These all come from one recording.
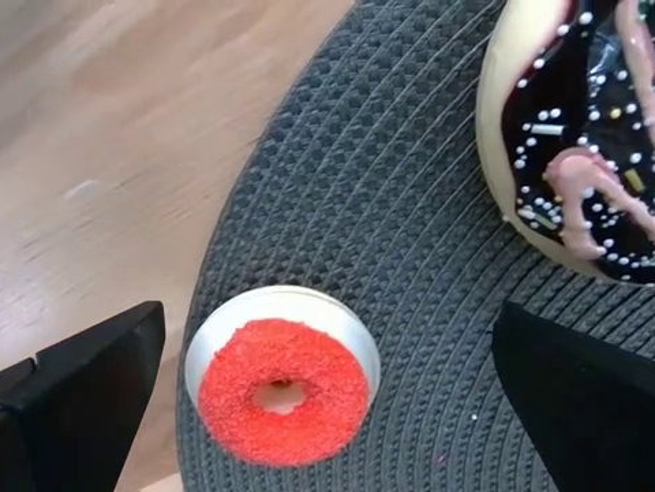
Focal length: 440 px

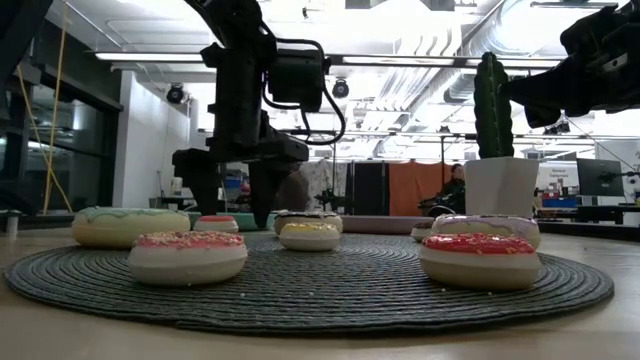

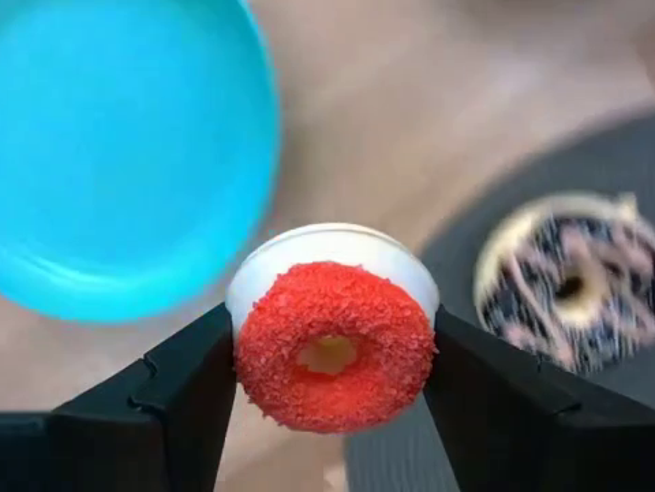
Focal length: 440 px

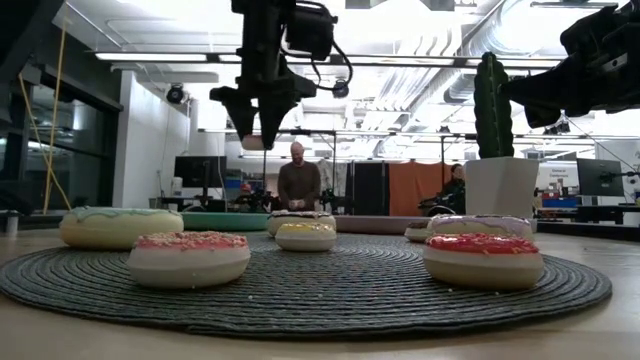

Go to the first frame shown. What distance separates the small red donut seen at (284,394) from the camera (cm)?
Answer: About 11 centimetres.
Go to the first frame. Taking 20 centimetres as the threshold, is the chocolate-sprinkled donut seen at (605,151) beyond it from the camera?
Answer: nope
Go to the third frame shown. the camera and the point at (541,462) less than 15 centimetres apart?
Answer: yep
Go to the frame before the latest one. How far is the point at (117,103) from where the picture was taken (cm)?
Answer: It's about 21 centimetres away.
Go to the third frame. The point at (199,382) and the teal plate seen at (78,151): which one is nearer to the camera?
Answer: The point at (199,382), I think.
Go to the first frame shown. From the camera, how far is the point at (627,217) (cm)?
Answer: Roughly 9 centimetres.
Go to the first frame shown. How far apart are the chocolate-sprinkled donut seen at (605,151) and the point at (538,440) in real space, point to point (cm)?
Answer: 6 centimetres or so.
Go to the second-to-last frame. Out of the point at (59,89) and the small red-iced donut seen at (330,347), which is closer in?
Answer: The small red-iced donut seen at (330,347) is nearer.
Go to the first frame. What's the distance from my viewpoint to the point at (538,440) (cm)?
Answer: It's 9 centimetres away.
